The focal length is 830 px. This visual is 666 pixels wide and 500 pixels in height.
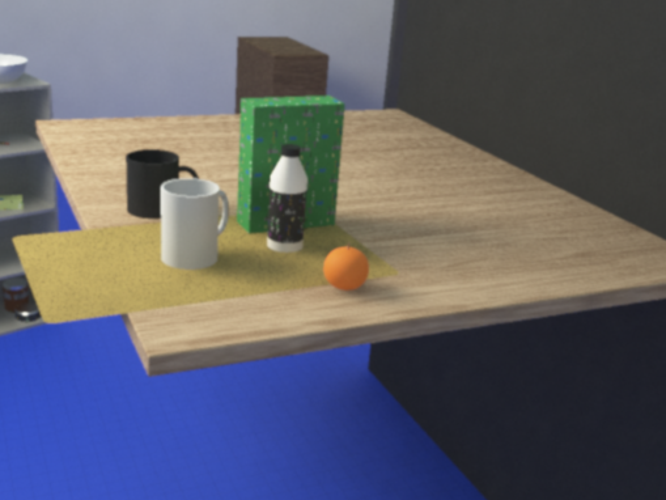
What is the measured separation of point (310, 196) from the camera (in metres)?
1.408

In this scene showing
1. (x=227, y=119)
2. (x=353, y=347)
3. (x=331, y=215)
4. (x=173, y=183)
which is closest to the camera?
(x=173, y=183)

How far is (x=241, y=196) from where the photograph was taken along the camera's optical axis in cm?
139.6

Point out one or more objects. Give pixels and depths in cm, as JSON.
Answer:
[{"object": "box", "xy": [264, 157], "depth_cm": 134.2}, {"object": "mug", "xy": [151, 179], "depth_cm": 138.6}, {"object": "bottle", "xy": [287, 202], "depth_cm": 129.1}]

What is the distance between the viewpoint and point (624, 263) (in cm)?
139.2

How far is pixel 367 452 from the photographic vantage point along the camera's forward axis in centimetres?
225.9

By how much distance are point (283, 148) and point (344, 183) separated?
40.9cm

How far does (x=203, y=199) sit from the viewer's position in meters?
1.199

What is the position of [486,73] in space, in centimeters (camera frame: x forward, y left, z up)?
(195.4, -35.5, 40.9)

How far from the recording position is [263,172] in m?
1.351

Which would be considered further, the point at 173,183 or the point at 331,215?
the point at 331,215

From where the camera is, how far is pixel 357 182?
1.689 meters

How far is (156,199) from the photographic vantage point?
4.596 ft

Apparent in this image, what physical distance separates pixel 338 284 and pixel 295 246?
0.164 m

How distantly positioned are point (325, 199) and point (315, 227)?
51mm

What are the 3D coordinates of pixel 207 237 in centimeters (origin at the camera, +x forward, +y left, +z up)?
(122.7, 18.6, 1.8)

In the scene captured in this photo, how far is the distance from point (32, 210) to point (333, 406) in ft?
3.710

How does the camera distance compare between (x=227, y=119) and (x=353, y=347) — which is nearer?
(x=227, y=119)
